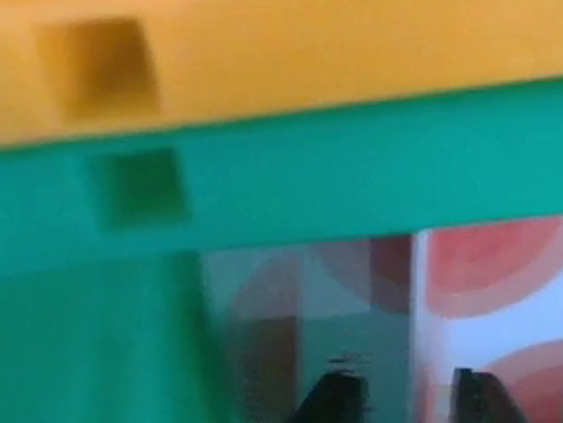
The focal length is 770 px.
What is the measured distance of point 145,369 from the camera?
118 mm

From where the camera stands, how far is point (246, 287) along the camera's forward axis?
0.465 feet

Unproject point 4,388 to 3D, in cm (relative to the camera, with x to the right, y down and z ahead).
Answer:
(-2.7, 1.8, 8.3)

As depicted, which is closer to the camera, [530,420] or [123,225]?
[123,225]

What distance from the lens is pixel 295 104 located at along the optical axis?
5.2cm

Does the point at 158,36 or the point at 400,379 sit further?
the point at 400,379

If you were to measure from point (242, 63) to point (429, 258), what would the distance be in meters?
0.091

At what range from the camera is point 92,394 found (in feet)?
0.334

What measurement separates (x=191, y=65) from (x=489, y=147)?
0.070 feet

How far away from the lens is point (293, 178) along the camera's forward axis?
55mm

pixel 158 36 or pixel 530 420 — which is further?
pixel 530 420

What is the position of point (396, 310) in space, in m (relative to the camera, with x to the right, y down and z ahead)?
(0.022, 0.018, 0.143)

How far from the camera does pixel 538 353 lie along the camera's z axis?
0.480 feet

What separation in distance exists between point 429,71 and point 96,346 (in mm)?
68

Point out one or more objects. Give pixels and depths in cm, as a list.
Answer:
- credit card (503, 301): 14.0 cm

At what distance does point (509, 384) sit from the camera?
0.149 metres

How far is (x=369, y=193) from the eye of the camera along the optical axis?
55 millimetres
